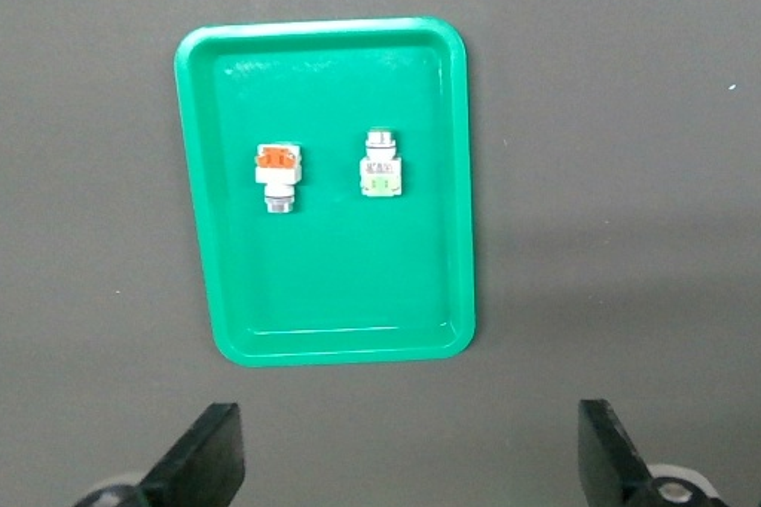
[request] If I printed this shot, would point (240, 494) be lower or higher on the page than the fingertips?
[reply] lower
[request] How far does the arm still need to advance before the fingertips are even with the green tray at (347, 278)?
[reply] approx. 0.431 m
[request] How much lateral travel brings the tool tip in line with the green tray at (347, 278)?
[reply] 0.096 m left
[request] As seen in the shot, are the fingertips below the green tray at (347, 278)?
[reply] yes
